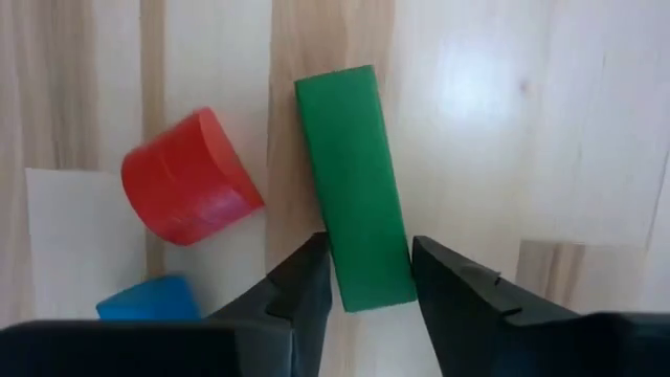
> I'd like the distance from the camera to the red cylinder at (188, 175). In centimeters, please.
Approx. 10.0 cm.
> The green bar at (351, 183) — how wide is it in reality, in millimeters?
Approx. 24 mm.
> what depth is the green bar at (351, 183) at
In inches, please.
Approx. 4.0 in.
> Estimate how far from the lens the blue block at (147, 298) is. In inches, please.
Approx. 4.3 in.
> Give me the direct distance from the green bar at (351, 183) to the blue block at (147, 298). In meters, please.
Approx. 0.076 m.
